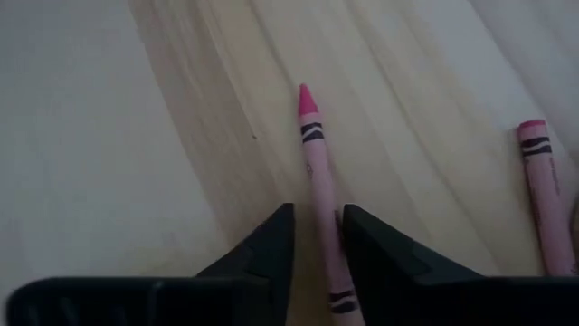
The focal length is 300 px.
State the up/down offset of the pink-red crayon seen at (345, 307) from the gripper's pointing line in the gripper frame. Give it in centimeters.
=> Target offset 2.6cm down.
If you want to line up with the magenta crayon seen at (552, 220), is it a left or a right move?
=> The magenta crayon seen at (552, 220)? right.
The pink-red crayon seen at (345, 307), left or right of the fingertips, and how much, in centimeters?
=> Looks like 0.8cm to the right.
